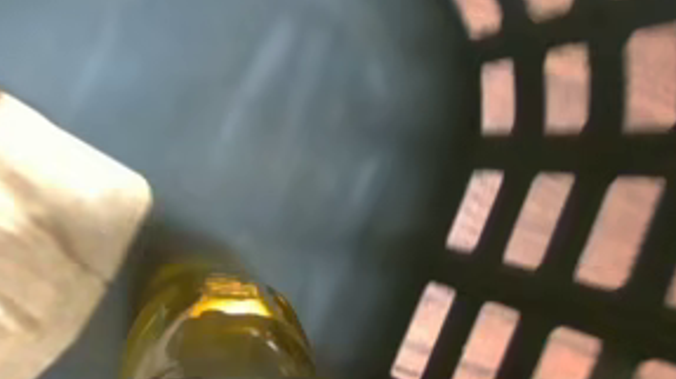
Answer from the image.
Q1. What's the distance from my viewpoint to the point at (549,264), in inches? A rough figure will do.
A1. The camera is 7 inches from the point at (549,264).

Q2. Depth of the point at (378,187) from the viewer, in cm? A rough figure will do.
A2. The point at (378,187) sits about 21 centimetres away.

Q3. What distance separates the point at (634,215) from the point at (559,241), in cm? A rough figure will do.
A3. 2 centimetres

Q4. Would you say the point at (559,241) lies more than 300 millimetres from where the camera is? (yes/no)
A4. no

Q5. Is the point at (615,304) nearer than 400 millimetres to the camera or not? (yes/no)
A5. yes

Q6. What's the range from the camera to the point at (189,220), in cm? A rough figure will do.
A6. Roughly 20 centimetres from the viewpoint.

